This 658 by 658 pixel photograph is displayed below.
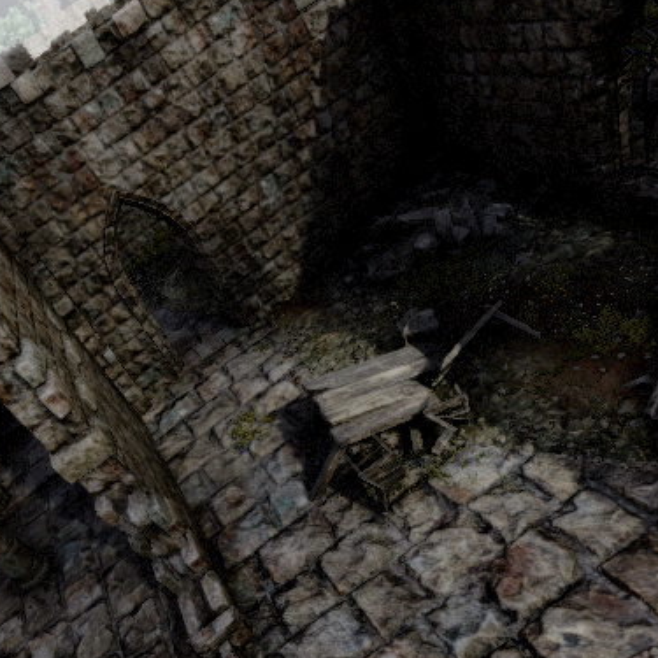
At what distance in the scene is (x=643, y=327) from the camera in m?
8.61

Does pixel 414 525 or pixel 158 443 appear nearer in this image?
pixel 414 525

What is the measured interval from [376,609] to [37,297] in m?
7.76

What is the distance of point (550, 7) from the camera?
9.73 metres

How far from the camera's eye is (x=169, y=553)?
746 cm

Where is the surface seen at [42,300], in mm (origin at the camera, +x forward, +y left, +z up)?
(10015, 5338, 511)

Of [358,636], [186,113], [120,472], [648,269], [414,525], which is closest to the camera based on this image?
[358,636]

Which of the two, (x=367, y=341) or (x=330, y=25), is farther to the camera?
(x=330, y=25)

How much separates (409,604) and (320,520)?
202cm

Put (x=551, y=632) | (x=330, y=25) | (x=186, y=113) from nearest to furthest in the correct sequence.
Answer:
1. (x=551, y=632)
2. (x=186, y=113)
3. (x=330, y=25)

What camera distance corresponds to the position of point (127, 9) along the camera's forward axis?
33.5 ft

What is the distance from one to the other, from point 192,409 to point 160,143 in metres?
5.36

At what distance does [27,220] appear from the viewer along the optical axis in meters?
10.3

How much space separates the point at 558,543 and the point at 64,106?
1048 centimetres

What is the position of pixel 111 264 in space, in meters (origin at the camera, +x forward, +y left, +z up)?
(11.31, 4.49, 1.29)

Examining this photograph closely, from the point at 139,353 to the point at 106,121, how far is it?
4649 mm

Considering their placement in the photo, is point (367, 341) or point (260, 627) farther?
point (367, 341)

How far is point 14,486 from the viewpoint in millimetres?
12386

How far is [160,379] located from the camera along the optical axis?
12744 mm

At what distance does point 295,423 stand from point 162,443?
3.14 meters

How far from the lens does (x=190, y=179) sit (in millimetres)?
11714

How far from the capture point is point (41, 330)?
27.1 ft

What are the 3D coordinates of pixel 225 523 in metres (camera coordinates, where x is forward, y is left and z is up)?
(9.05, 1.77, -3.33)
